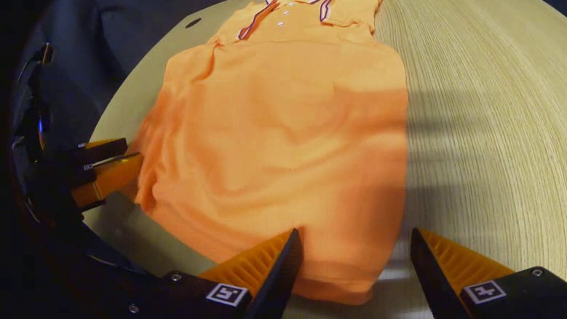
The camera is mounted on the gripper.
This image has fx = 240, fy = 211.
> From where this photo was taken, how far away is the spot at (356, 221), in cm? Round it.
15 centimetres
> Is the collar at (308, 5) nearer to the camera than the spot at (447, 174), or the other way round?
the spot at (447, 174)
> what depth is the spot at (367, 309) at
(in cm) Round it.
12 centimetres
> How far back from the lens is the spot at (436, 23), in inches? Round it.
9 inches
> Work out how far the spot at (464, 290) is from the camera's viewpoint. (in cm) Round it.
6 centimetres
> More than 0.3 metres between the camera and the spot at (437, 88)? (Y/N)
N
